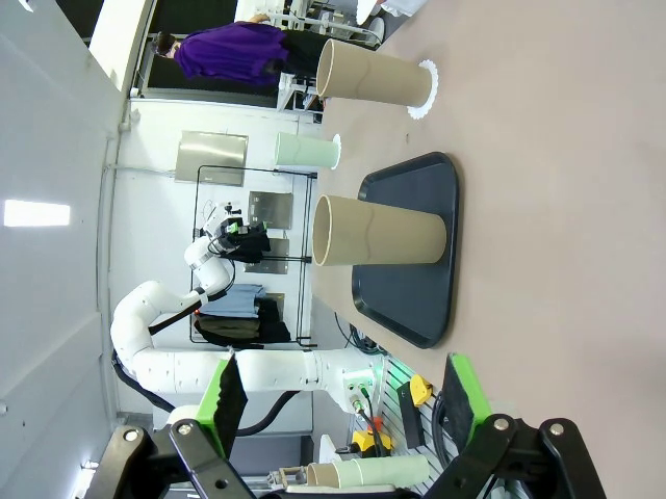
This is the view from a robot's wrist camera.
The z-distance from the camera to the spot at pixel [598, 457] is 0.2 m.
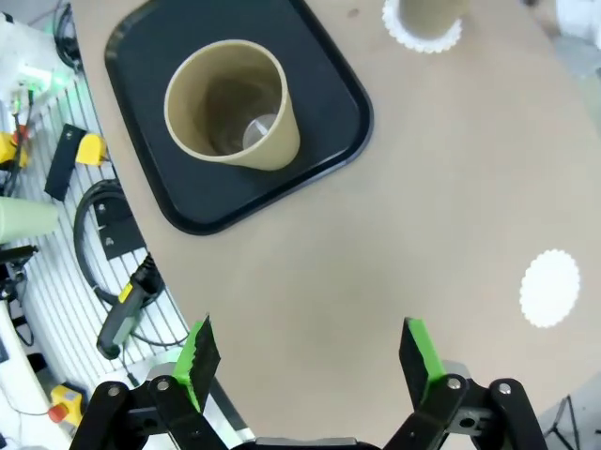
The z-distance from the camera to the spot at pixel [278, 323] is 0.4 m.
